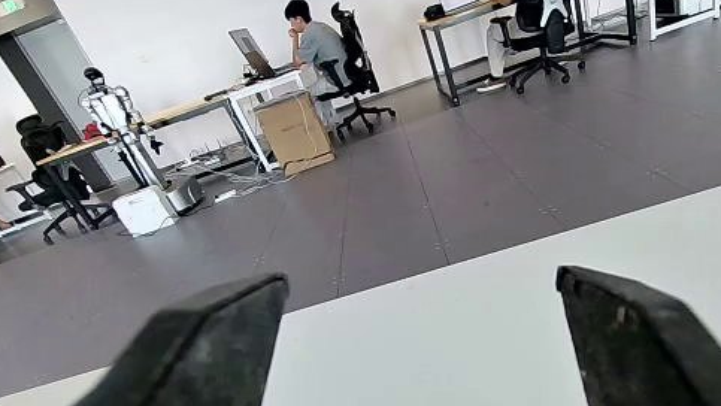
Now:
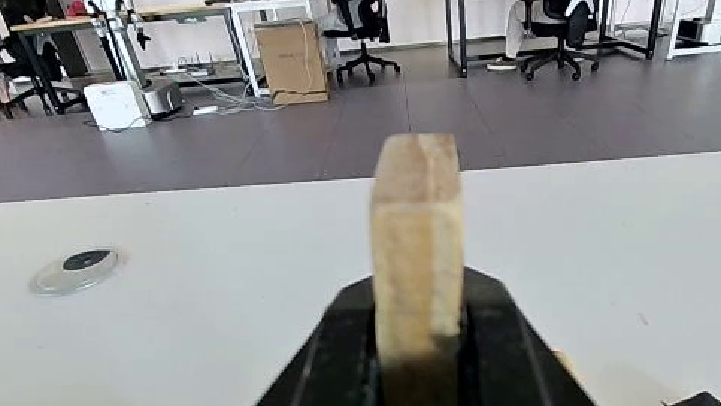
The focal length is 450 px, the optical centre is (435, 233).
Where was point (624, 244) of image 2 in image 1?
hidden
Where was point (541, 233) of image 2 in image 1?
hidden
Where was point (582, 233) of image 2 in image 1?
hidden
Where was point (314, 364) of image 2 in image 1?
on the gripper
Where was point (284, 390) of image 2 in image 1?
on the gripper
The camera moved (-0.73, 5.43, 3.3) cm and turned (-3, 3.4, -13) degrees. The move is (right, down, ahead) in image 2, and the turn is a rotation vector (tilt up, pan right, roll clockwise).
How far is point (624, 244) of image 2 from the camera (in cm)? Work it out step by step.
Match in image 1: hidden, so can't triangulate
Estimated depth: about 30.0 cm
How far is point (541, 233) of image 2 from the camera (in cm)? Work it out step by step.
Match in image 1: hidden, so can't triangulate
Estimated depth: about 31.8 cm
